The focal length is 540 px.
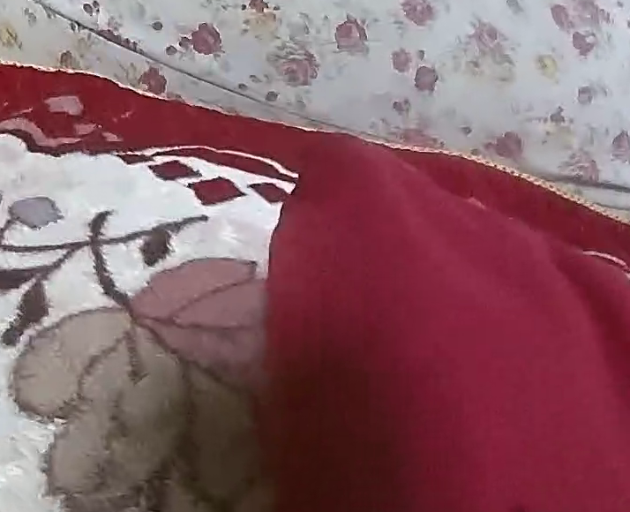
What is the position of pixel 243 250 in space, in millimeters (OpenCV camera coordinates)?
(-35, -3, 264)

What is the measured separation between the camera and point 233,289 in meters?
0.237

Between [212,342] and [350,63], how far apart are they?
28.6 cm

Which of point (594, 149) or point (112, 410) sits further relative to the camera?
point (594, 149)

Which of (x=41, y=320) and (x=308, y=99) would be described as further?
(x=308, y=99)

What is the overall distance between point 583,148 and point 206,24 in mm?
334

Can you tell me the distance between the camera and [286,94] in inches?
16.62

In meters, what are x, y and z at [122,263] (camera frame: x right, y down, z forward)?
(-0.086, 0.001, 0.234)

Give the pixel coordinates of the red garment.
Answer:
(475, 485)

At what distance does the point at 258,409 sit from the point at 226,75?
304 mm

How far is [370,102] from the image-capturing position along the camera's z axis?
1.403 feet

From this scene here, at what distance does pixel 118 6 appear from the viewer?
386 millimetres

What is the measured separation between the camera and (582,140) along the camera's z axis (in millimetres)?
439

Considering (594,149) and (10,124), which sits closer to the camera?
(10,124)

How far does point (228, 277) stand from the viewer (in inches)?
9.55

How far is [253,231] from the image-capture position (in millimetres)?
279

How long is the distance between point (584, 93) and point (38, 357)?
0.460 m

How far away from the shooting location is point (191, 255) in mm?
250
